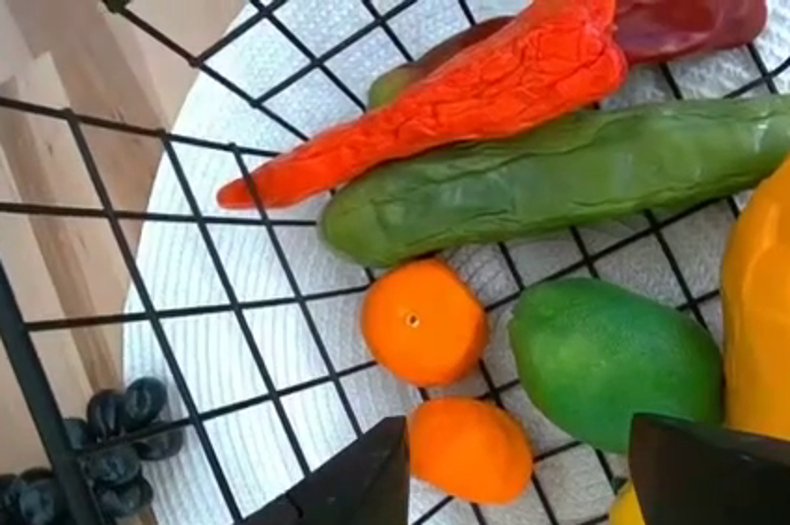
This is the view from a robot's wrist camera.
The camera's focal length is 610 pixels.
Q: If the robot picked up the green fruit located at <617, 360>, would it need to carry it left or right to reach the orange located at <423, 319>? Return JSON.
A: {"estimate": "left"}
Q: I need the red chili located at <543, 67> at the orange located at <423, 319>. Do I move it left or right in the picture? Return JSON.
A: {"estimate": "left"}
Q: Image-space vertical direction needed to move the red chili onto the orange located at <423, 319>: up or down? Return JSON.
A: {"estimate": "down"}
